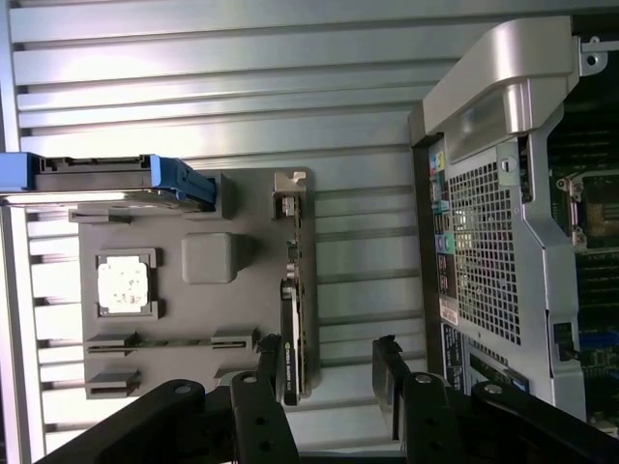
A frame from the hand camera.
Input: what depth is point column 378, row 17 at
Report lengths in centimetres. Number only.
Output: 35.7
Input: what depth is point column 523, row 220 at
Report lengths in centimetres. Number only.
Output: 20.8
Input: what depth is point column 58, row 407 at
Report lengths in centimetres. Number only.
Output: 35.8
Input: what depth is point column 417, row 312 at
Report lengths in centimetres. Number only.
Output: 36.0
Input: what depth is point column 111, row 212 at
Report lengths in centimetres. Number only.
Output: 30.5
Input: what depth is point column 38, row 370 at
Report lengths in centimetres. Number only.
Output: 35.7
